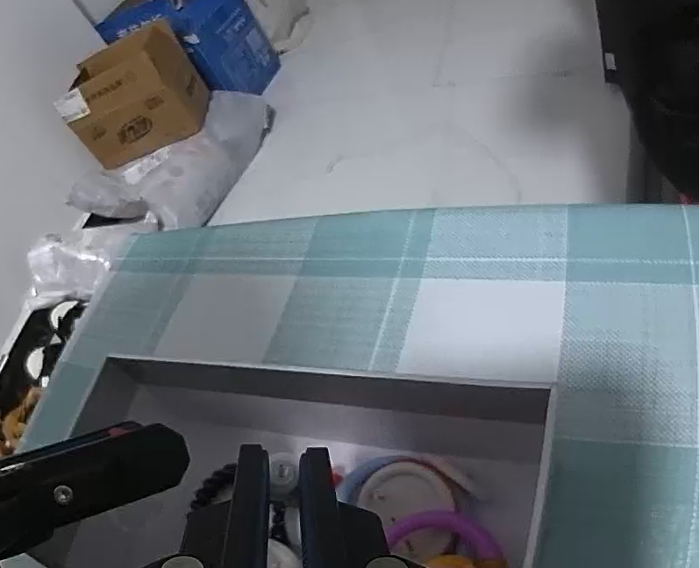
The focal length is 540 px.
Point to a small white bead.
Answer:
(286, 479)

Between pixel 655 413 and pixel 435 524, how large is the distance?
3.74 inches

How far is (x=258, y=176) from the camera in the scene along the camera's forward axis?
1117mm

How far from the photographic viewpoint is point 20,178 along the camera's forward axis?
0.988 metres

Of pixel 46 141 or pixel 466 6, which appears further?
pixel 466 6

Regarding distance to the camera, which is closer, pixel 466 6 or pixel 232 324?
pixel 232 324

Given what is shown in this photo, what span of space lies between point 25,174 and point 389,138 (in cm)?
77.3

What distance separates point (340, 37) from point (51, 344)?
1089 millimetres

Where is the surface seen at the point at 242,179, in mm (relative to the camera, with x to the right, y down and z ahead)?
(-226, -227, 1132)

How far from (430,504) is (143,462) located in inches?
3.98

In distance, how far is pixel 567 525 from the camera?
0.168 meters

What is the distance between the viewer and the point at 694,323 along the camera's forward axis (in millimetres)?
194

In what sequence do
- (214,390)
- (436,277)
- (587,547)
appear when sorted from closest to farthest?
(587,547), (214,390), (436,277)

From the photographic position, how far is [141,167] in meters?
1.076

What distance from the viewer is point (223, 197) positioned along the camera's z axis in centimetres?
109.6

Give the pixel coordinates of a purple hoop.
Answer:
(439, 534)

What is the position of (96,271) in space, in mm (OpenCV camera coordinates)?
(-500, -31, 995)

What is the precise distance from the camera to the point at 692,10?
10.39 inches

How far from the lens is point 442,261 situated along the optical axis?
265mm
